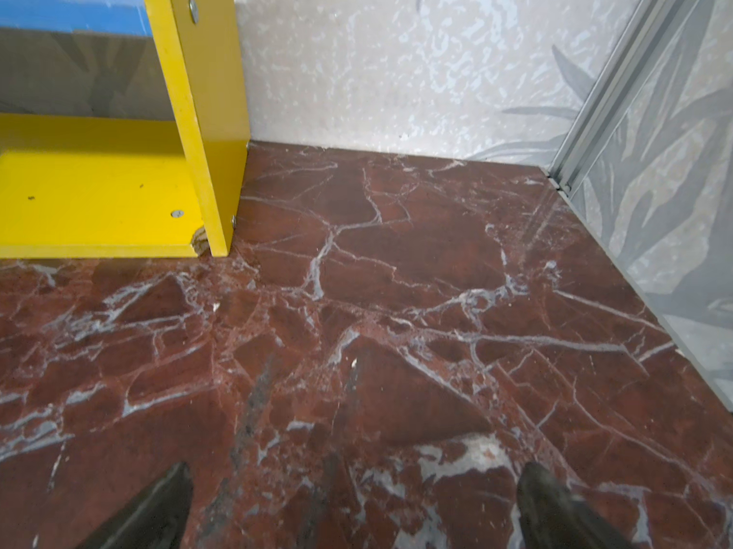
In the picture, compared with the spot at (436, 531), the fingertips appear higher.
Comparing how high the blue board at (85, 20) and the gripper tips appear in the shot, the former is higher.
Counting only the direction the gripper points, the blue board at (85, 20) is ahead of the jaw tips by 12.2 cm.
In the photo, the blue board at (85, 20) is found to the left of the gripper.
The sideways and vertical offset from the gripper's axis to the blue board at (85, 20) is 11.7 cm to the left and 12.4 cm up.
